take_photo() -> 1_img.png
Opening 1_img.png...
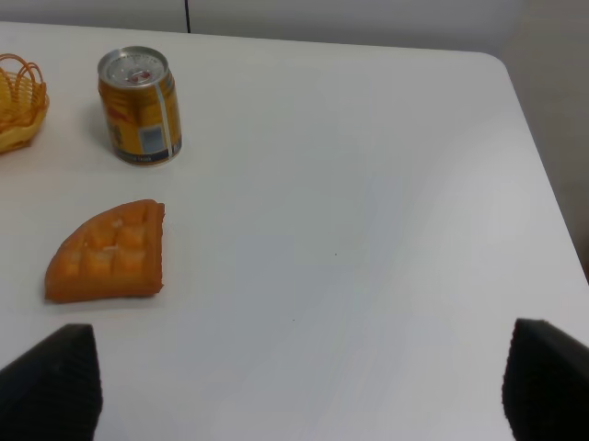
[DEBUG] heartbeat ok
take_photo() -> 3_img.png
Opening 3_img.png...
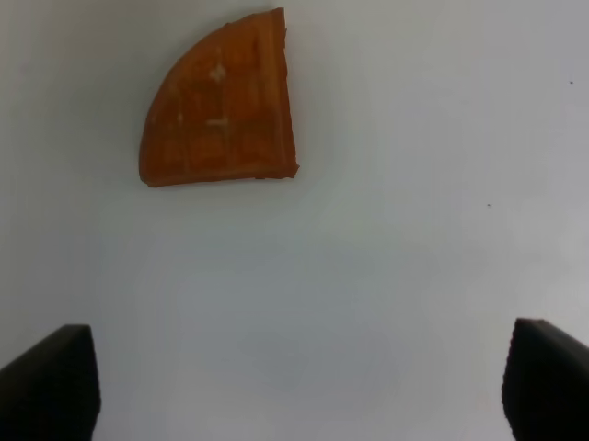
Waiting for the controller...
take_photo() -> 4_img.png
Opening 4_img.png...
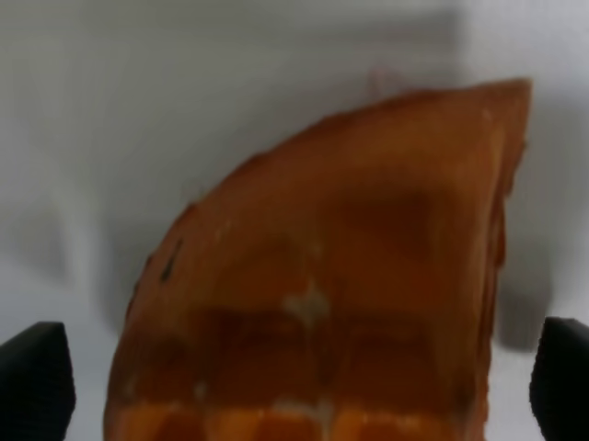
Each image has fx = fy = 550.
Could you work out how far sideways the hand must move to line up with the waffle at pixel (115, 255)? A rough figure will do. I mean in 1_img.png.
14 cm left
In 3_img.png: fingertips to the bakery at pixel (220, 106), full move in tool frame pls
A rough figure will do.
4 cm left, 2 cm up, 19 cm forward
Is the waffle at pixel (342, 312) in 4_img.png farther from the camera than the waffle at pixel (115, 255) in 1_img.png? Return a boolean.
false
